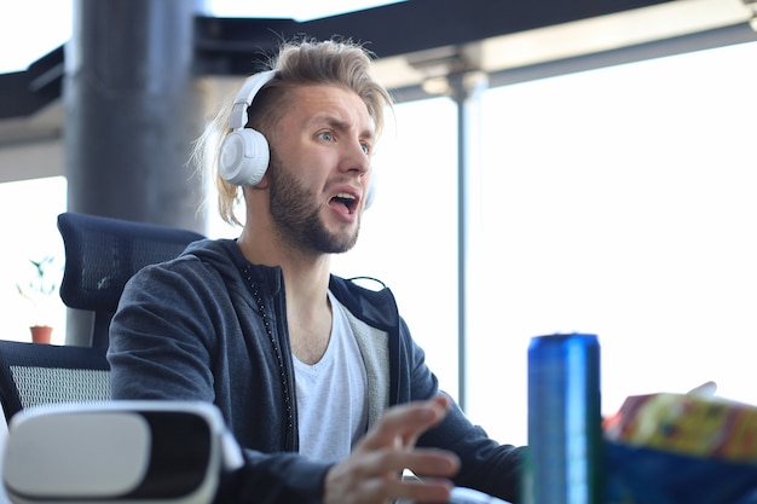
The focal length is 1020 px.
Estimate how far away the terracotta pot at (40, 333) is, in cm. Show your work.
Opposite edges: (29, 329), (52, 329)
Physical span ≈ 9.4 cm
Span in the image = 52 - 29 = 23 px
Distance = focal length · physical span / span in the image = 1020 · 9.4 / 23 = 416.9 cm
